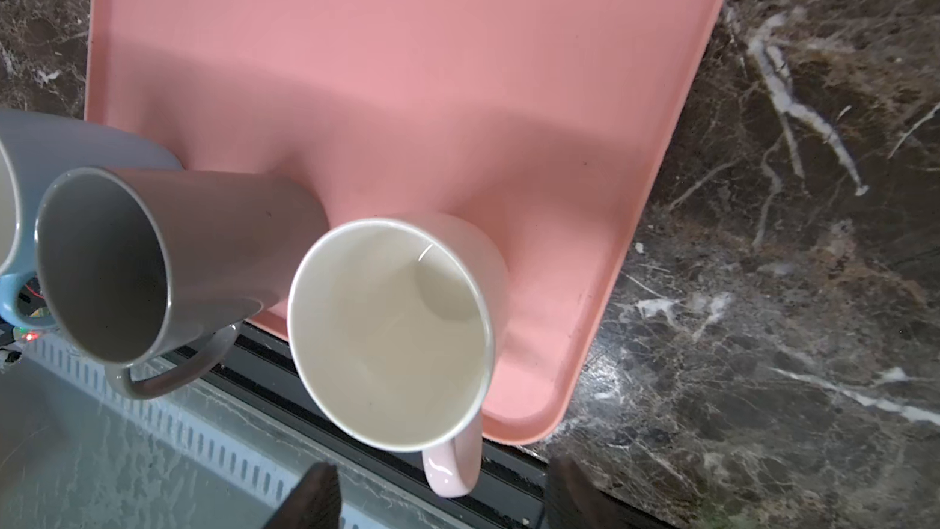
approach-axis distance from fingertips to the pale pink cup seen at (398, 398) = 6.6 cm.
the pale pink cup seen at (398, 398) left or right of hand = Left.
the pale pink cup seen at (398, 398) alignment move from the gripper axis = 1.8 cm to the left, 4.2 cm down.
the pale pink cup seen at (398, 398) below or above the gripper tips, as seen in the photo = Above.
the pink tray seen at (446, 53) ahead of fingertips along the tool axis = 18.6 cm.
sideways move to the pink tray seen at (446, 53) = 0.4 cm to the right.
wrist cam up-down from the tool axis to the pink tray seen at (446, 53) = 7.9 cm up.
